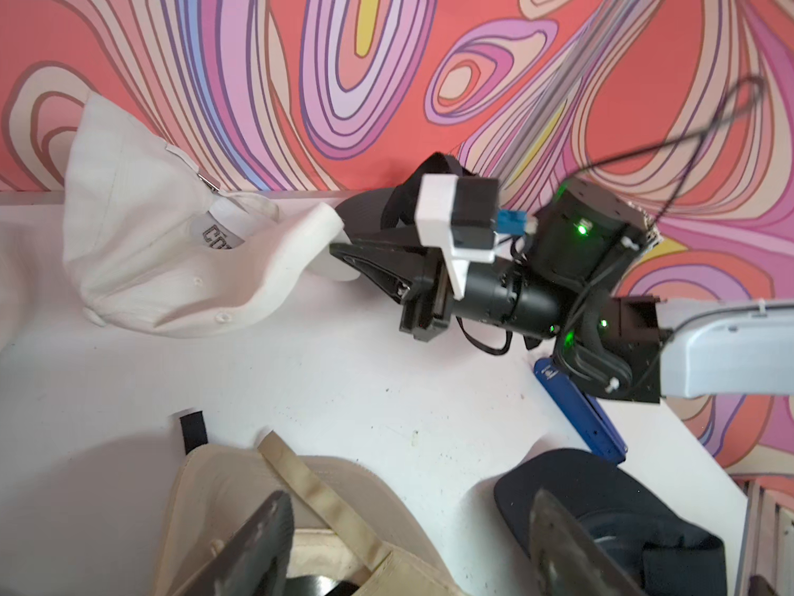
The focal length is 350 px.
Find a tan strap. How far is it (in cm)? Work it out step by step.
Location: (322, 499)
Opposite edges: (263, 439), (382, 561)
Size in pixels = √((382 - 263)² + (561 - 439)²) = 170 px
Physical size ≈ 12.9 cm
Depth = focal length × physical size / size in pixels = 350 × 12.9 / 170 = 26.6 cm
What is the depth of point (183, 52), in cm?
35.3
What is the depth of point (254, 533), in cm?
8.2
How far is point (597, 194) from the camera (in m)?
0.256
